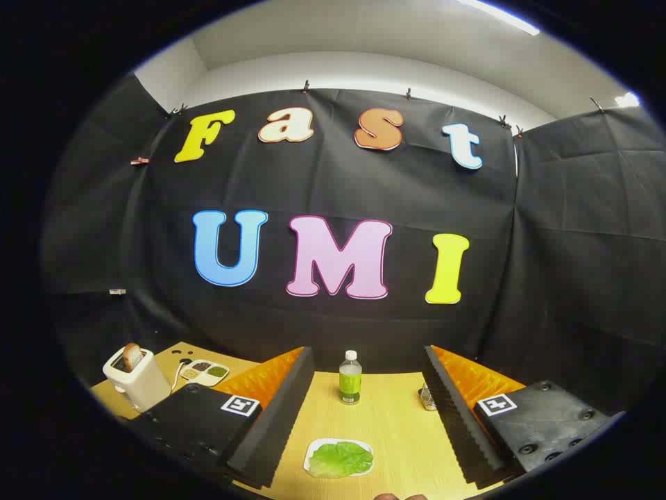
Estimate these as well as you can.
Q1. How far does the camera sit from the spot at pixel <420, 256>? [centimetres] Tell me briefly.
A1. Depth: 78.9 centimetres.

Q2. How far does the camera sit from the green label @ <349, 382>? [centimetres] Tell me briefly.
A2. Depth: 50.7 centimetres.

Q3. How far does the camera sit from the spot at pixel <216, 342>? [centimetres] Tell me briefly.
A3. Depth: 81.9 centimetres.

Q4. How far does the camera sit from the spot at pixel <283, 218>? [centimetres] Tell me briefly.
A4. Depth: 81.4 centimetres.

Q5. How far does the camera sit from the spot at pixel <547, 336>? [centimetres] Tell me briefly.
A5. Depth: 49.7 centimetres.

Q6. How far does the camera sit from the spot at pixel <350, 245>? [centimetres] Tell me briefly.
A6. Depth: 79.5 centimetres.

Q7. How much distance separates the camera from the spot at pixel <327, 217>? [centimetres] Tell me briefly.
A7. The depth is 81.0 centimetres.

Q8. distance camera the spot at pixel <284, 180>
[centimetres] Tell me briefly.
A8. Its depth is about 82.6 centimetres.

